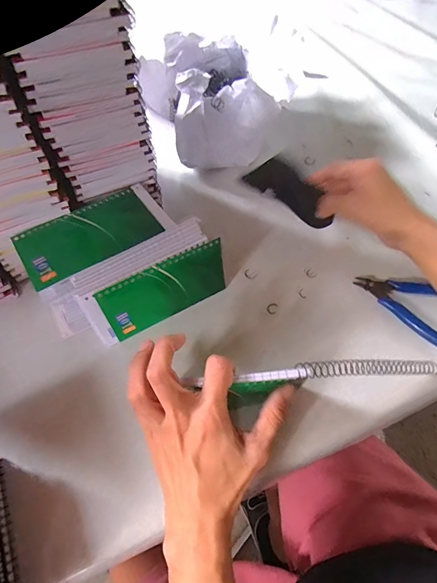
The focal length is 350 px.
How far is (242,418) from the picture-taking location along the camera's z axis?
335mm

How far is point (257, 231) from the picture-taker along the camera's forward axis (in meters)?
0.444

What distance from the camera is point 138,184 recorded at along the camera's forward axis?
0.390 m

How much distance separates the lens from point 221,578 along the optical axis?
9.04 inches

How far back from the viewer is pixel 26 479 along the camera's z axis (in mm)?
305

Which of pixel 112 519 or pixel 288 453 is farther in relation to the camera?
pixel 288 453

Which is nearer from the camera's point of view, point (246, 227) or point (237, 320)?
point (237, 320)

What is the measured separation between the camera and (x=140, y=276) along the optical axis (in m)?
0.328

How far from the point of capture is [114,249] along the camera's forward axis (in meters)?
0.345

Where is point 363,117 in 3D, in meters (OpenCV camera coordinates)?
(0.232, -0.278, 0.565)

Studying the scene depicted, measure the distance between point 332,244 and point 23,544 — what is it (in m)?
0.417

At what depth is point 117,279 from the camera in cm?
32.2

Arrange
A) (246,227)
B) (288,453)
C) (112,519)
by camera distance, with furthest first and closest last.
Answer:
(246,227), (288,453), (112,519)

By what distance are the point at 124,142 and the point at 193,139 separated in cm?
13.4

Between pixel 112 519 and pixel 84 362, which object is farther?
pixel 84 362

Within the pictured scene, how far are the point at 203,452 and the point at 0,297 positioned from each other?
0.291 metres

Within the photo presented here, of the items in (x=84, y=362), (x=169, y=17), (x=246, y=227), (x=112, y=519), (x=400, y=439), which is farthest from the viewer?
(x=400, y=439)

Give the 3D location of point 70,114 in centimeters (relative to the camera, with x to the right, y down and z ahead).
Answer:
(-12.6, -15.1, 30.2)

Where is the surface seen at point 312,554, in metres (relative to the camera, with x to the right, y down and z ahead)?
(0.104, 0.290, 0.390)

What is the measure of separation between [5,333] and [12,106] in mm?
230

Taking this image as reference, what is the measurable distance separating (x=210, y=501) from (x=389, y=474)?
12.37 inches

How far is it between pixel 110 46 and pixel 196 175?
0.238 metres

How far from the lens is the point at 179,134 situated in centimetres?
45.3
